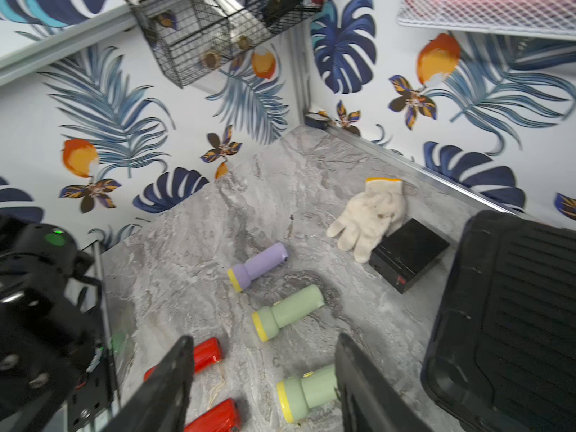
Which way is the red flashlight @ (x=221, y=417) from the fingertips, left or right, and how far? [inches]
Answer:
2.4 inches left or so.
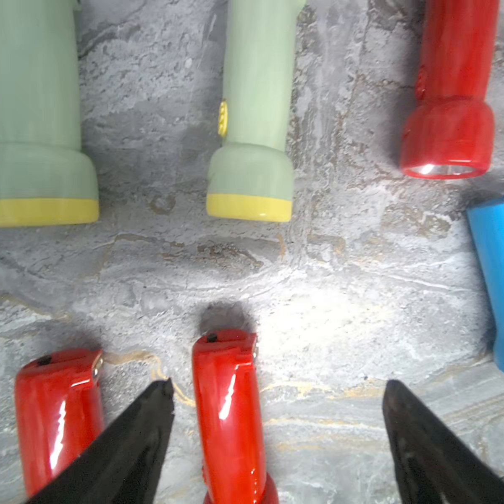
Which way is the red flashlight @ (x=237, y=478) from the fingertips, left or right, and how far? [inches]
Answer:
0.9 inches left or so.
